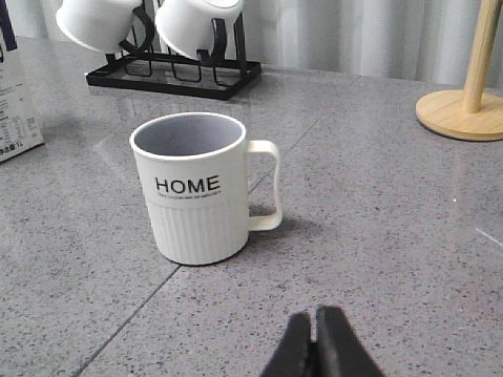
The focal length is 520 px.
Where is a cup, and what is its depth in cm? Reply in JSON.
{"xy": [202, 209], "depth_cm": 37.1}
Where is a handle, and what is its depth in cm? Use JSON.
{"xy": [258, 224], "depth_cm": 42.3}
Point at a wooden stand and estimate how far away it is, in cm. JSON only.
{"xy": [468, 113], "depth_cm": 62.0}
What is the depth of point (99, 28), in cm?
67.1
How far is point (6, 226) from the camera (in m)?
0.446
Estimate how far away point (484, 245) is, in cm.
42.2
